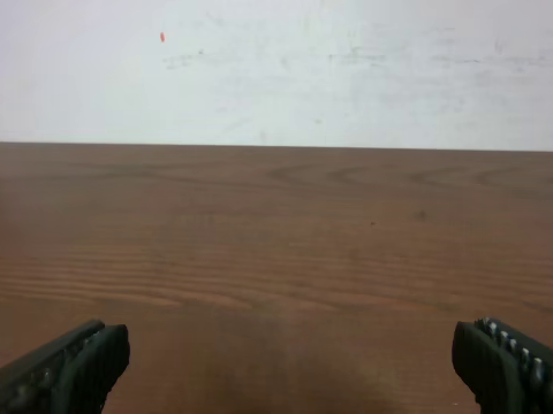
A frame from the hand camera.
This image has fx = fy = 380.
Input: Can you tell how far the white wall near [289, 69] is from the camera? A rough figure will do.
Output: The camera's distance to the white wall near [289, 69] comes out to 55 centimetres.
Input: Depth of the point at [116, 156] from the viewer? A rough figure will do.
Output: The camera is separated from the point at [116, 156] by 59 centimetres.
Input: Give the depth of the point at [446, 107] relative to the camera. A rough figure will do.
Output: The point at [446, 107] has a depth from the camera of 57 centimetres.
